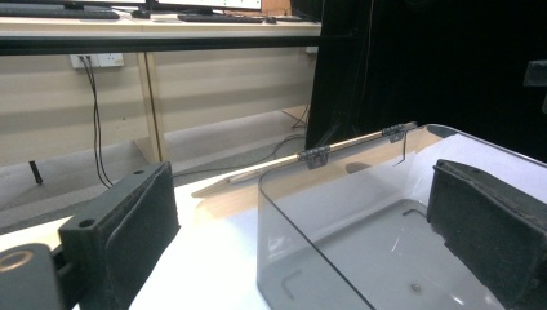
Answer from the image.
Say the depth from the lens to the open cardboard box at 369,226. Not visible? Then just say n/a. n/a
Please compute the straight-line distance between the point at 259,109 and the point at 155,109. 0.59 meters
